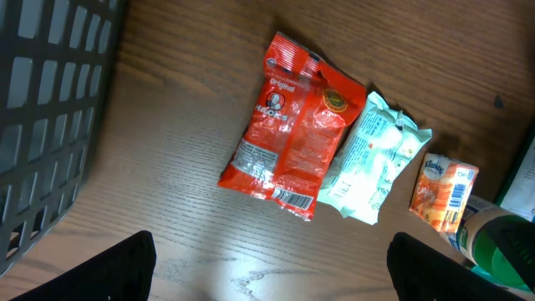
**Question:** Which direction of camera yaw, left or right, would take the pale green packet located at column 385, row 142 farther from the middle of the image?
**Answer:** Left.

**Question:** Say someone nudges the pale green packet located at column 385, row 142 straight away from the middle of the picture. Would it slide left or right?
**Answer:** Right.

